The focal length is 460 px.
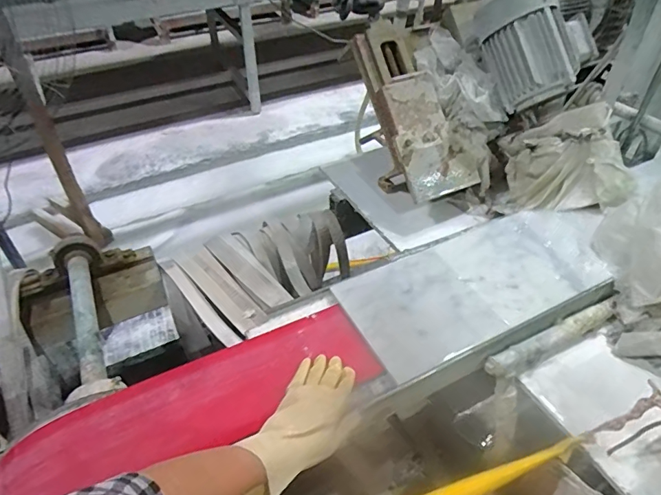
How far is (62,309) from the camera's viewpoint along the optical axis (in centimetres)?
112.1

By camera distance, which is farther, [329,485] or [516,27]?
[516,27]

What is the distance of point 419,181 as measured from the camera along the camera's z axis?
3.064 feet

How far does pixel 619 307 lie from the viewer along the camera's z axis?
762mm

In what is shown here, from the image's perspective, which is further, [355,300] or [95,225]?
[95,225]

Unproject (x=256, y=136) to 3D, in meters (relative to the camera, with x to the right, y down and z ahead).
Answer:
(-0.451, -0.681, 2.772)

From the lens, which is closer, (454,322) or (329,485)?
(454,322)

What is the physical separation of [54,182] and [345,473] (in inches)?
85.52

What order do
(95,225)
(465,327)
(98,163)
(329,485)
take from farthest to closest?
(98,163) → (95,225) → (329,485) → (465,327)

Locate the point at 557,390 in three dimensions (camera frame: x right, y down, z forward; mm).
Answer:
(340, 214, 688)

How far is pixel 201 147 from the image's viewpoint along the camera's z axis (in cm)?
273.5

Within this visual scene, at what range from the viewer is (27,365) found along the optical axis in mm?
1003

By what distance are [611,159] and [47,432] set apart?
3.417ft

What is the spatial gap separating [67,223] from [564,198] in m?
2.025

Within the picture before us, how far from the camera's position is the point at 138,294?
1186 mm

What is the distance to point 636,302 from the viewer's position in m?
0.720

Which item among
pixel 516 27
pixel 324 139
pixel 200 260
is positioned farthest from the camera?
pixel 324 139

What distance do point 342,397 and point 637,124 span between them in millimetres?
1499

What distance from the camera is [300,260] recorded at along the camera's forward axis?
1.366 meters

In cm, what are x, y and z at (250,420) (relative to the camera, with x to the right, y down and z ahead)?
(-10.4, 22.2, 58.9)

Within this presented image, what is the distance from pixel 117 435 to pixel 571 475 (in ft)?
1.929

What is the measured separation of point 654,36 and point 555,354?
113.3cm

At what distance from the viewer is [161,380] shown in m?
0.630
